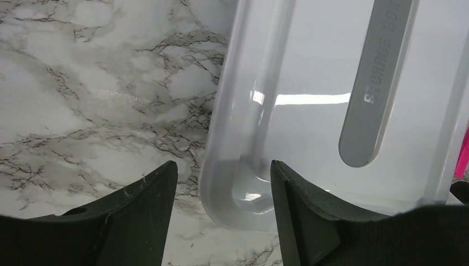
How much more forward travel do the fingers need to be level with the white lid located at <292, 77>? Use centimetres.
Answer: The white lid located at <292, 77> is 5.3 centimetres ahead.
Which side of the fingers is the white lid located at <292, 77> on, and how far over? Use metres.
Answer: That's 0.045 metres to the right.
